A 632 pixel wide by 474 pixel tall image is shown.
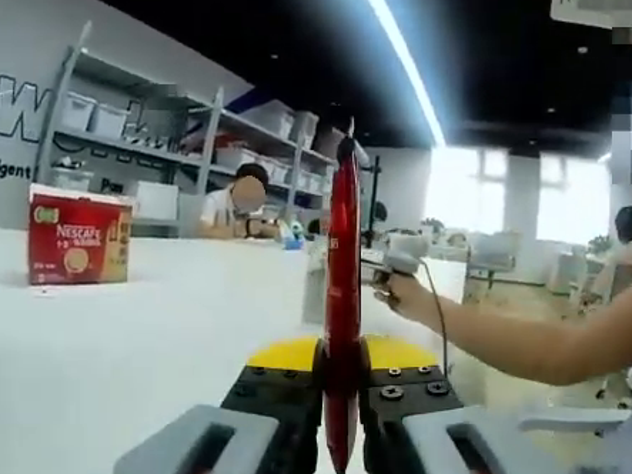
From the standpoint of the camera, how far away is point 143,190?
2165mm

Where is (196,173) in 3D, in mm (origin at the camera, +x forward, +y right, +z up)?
(3135, -1353, 669)

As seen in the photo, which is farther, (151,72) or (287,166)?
(287,166)

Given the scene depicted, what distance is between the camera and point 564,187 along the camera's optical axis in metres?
3.66

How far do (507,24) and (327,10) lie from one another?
1606 mm

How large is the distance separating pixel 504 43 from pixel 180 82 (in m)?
3.33

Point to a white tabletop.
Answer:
(76, 339)

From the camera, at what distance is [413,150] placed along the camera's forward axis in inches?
197.83

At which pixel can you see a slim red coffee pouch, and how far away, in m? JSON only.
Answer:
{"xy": [340, 280], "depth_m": 0.102}

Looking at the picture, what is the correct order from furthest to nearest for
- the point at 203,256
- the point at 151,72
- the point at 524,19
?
the point at 151,72 > the point at 524,19 > the point at 203,256

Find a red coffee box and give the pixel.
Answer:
(80, 237)

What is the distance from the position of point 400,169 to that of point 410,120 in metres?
0.93

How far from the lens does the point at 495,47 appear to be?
2.04 metres

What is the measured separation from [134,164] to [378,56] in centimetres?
277.3

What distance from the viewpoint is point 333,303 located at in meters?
0.10

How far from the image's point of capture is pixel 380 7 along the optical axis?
1772 mm

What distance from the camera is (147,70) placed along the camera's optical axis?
2327 millimetres

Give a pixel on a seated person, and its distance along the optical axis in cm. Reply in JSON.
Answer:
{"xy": [241, 212], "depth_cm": 173.7}

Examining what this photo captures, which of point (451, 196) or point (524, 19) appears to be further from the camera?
point (451, 196)

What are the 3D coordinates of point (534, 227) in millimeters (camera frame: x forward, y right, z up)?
(3943, 3493, 49)

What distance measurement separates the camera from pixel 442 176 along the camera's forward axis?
4.74m
